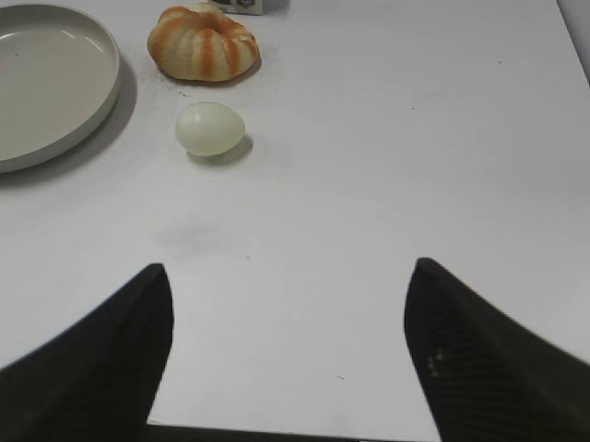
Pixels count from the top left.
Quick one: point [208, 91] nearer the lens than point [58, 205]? nope
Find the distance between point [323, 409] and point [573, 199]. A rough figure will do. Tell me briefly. Approximately 0.26 metres.
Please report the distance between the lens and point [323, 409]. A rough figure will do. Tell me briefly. Estimated at 0.30 metres.
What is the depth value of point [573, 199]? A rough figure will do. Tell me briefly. The camera is 0.37 metres from point [573, 199].
